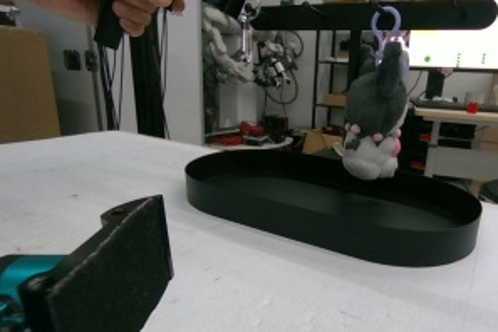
**Question:** Going by the picture, should the plush toy be shifted left or right to make it more off-centre?
**Answer:** right

**Question:** With 12 o'clock as straight ahead, which is closer to the direction of the plush toy for a viewer in front of the camera looking back at it: 3 o'clock or 9 o'clock?
**Answer:** 9 o'clock

